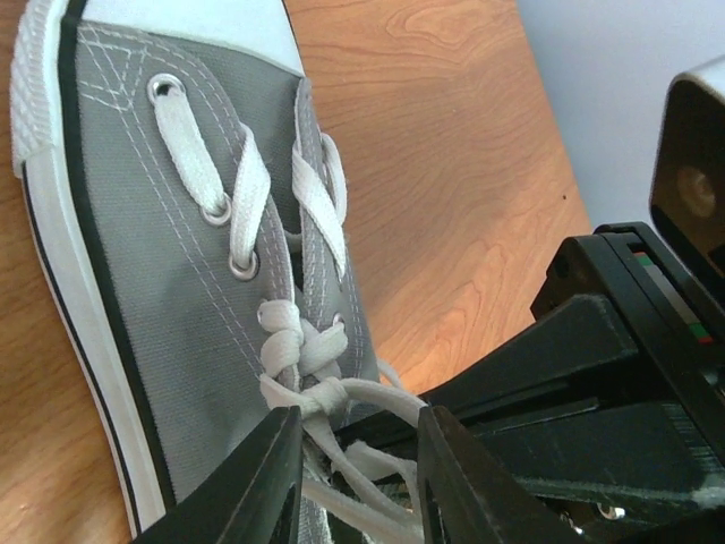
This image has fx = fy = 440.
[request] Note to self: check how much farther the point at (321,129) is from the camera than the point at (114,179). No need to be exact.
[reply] Just about 4 inches.
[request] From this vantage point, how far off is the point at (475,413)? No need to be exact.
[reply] About 4 inches from the camera.
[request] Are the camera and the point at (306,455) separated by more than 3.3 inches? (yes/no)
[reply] Yes.
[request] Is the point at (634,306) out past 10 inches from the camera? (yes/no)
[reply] No.
